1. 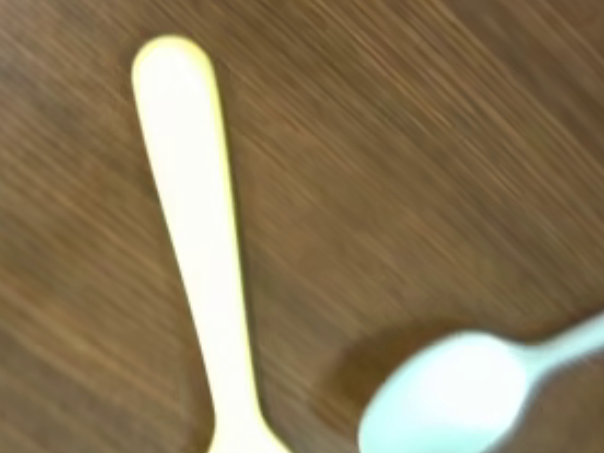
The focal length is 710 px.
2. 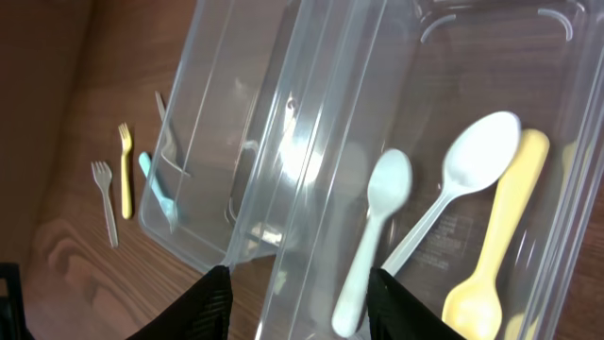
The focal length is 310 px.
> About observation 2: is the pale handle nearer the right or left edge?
right
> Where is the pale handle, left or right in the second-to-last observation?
left
